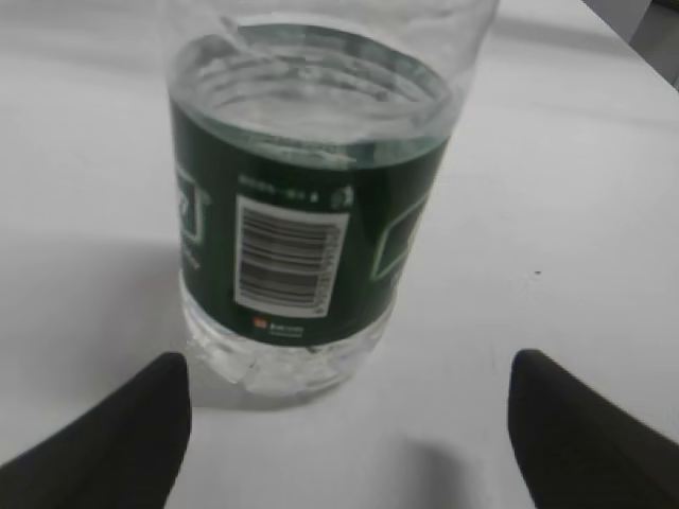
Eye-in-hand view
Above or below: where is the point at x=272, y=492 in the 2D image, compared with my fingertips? below
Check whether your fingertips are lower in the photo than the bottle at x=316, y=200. yes
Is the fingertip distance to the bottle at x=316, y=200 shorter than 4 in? yes
